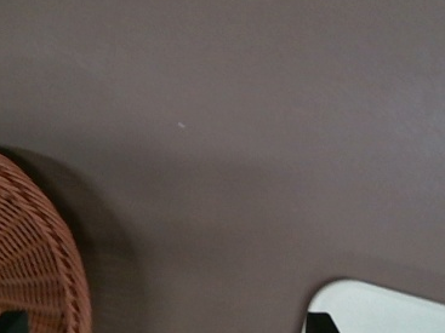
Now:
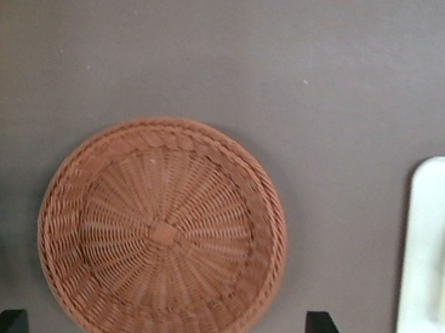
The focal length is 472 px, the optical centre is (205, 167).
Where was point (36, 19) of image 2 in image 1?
out of view
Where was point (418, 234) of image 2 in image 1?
out of view
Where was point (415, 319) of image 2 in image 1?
out of view
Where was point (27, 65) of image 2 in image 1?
out of view
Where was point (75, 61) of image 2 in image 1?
out of view
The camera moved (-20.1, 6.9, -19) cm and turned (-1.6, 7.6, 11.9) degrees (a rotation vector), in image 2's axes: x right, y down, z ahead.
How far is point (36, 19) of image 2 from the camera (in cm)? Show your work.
Same point in image 1: out of view, so can't triangulate
Depth by eye ≈ 57.6 cm
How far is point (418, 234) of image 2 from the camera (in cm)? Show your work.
Same point in image 1: out of view, so can't triangulate
Depth by eye ≈ 59.2 cm
